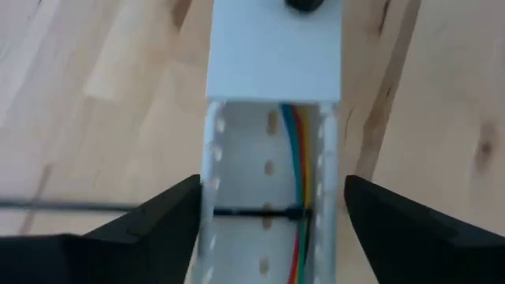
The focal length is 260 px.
[INFO] the white lid at (x=274, y=58) sideways distance from gripper: 2 mm left.
[INFO] the white lid at (x=274, y=58) along-axis offset from the jaw tips: 12 mm.
[INFO] Up/down (gripper camera) from the tool axis to the white lid at (x=274, y=58): Up.
